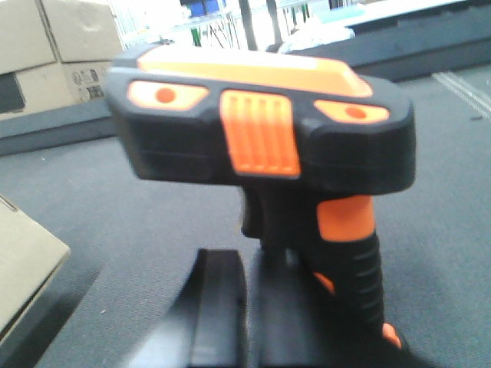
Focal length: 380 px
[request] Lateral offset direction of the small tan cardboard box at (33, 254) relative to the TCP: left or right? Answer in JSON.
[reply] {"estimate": "left"}
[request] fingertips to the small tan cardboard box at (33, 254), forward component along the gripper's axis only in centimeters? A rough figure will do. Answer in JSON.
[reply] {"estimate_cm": 15}
